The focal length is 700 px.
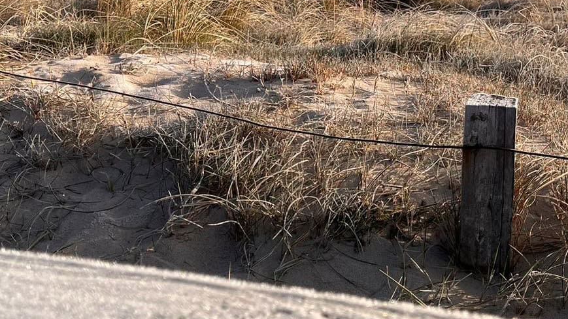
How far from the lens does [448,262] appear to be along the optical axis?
2.53 metres

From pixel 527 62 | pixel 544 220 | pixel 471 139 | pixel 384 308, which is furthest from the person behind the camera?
pixel 527 62

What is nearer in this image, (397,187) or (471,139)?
(471,139)

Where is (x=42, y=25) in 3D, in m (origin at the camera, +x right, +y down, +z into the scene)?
(-1.69, -0.95, 5.13)

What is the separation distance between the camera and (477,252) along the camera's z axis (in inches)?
94.5

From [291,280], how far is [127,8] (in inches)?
136

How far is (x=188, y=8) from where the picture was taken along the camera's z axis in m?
5.52

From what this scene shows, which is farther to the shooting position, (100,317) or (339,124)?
(339,124)

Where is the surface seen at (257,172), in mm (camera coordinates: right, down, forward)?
(-102, 51, 2874)

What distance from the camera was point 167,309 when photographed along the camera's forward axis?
534 millimetres

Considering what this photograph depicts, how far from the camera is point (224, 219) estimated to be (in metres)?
2.88

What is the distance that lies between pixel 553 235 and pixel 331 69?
1881 millimetres

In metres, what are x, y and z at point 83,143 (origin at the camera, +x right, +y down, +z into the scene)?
(-0.91, -0.08, 3.35)

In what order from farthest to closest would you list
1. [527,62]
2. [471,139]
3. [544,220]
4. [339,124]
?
[527,62], [339,124], [544,220], [471,139]

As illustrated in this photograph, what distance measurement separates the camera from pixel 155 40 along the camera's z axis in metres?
5.05

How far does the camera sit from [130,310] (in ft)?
1.75

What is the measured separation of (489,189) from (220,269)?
1052 millimetres

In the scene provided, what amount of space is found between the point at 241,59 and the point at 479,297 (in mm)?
2666

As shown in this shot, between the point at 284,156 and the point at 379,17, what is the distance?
3481mm

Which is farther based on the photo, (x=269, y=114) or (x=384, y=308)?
(x=269, y=114)

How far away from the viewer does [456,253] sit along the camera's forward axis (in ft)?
8.22

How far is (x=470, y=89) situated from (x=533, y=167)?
4.14 ft

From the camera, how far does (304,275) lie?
2.61 metres
